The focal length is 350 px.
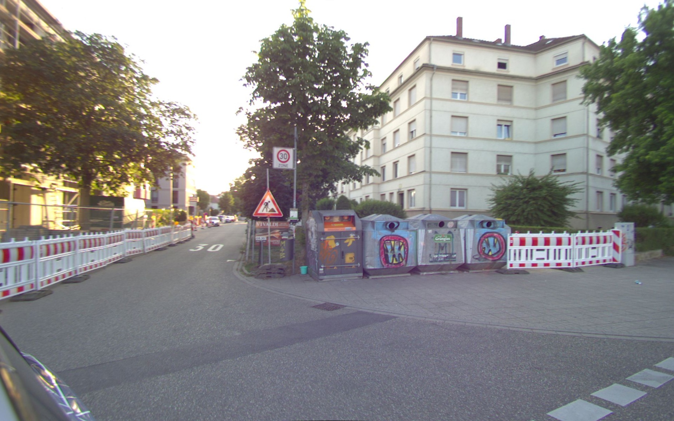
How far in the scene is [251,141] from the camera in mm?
18320

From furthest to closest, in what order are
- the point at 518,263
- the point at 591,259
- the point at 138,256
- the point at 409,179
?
the point at 409,179 > the point at 138,256 > the point at 591,259 > the point at 518,263

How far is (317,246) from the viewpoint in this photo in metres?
9.00

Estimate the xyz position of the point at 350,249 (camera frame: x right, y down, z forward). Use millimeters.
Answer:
(475, 1026, 9082)

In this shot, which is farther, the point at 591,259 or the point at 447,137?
the point at 447,137

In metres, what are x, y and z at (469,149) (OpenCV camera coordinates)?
(11.72, -4.90, 29.73)

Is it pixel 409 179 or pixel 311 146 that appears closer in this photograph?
pixel 311 146

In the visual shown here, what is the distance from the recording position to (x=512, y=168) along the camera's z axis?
3067cm

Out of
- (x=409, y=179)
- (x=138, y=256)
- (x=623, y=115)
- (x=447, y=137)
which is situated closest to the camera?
(x=138, y=256)

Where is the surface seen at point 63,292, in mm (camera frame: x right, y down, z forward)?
(-5966, 1787, 7778)

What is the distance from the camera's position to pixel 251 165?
2015 cm

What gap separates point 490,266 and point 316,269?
16.5 feet

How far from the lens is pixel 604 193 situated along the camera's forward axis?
30.1m

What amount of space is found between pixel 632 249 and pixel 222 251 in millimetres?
17408

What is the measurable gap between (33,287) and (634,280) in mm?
14119

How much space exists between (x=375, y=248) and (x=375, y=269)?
561mm

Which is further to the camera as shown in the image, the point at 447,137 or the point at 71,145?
the point at 447,137

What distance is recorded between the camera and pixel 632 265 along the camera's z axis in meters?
11.4

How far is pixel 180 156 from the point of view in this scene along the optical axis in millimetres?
18654

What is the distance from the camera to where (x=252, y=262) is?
1296 centimetres

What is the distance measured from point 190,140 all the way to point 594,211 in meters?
31.0

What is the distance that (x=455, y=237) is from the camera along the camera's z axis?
9.73m

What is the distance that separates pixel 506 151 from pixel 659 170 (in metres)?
16.7
